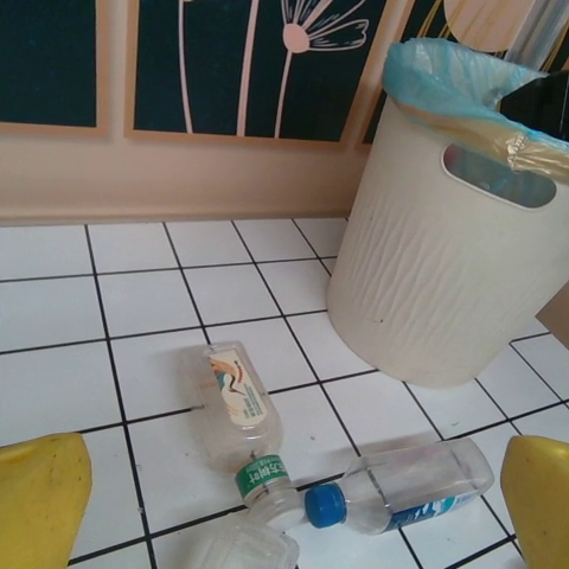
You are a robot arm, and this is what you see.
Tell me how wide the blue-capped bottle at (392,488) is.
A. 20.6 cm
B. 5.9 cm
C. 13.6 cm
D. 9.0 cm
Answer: B. 5.9 cm
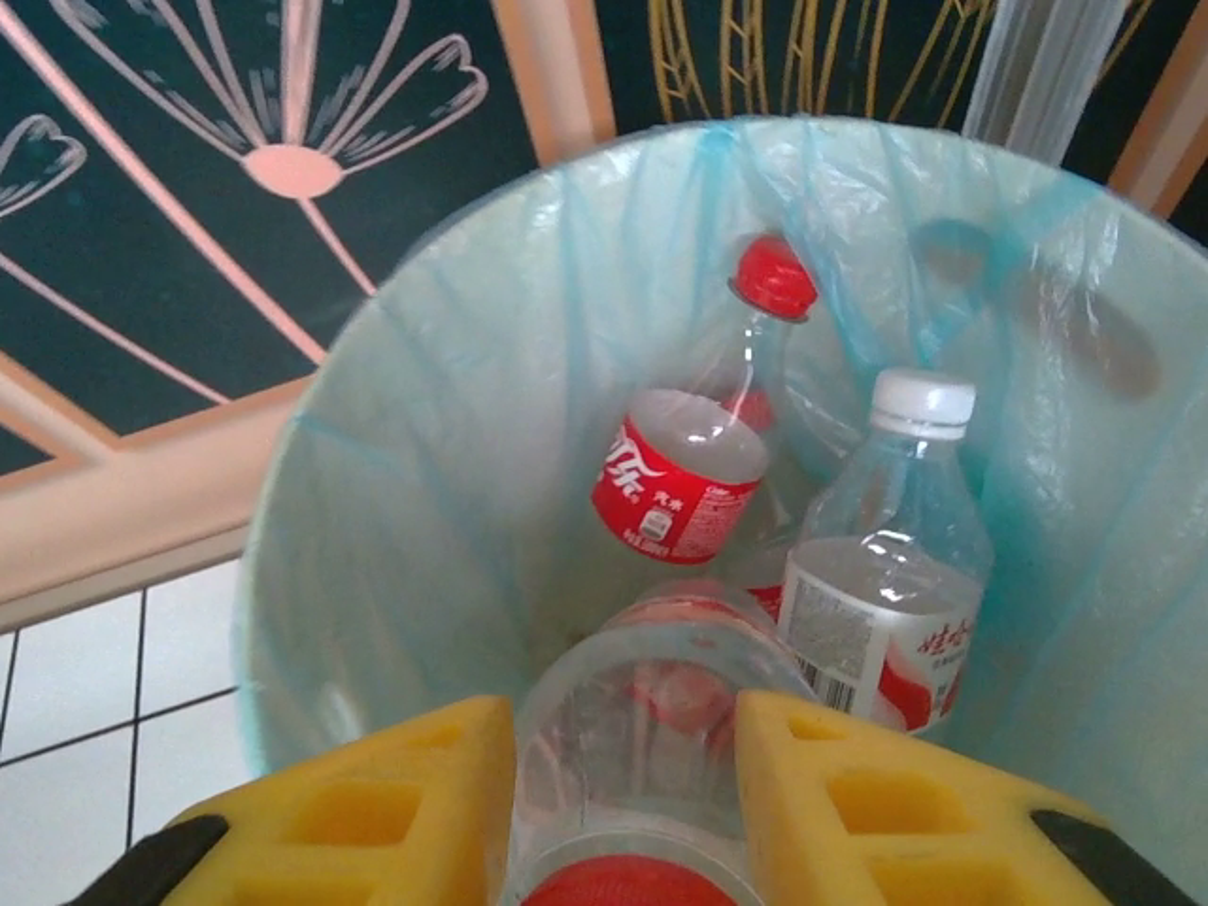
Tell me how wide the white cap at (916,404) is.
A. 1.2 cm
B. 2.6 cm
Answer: B. 2.6 cm
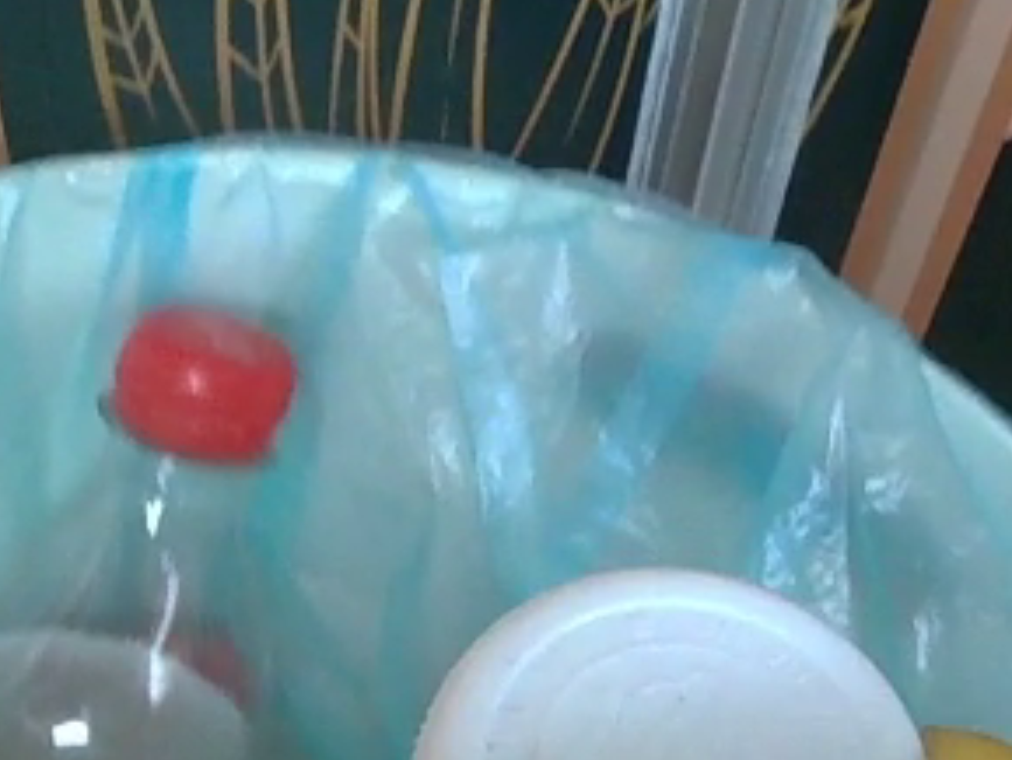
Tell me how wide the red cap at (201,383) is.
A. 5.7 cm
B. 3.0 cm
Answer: B. 3.0 cm
